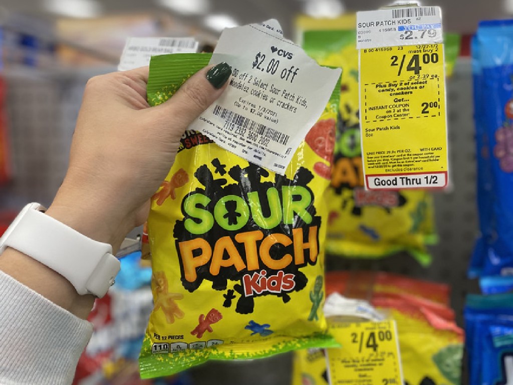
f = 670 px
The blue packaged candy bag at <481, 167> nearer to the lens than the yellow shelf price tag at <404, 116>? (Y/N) N.
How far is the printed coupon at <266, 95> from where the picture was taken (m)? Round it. That's 0.53 m.
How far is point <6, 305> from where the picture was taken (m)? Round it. I'd say 0.47 m.
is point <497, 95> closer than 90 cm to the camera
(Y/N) Y.
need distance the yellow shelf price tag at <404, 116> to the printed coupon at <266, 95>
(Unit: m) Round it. Around 0.11 m, point to point.
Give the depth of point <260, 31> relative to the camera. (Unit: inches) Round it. Point <260, 31> sits about 21 in away.
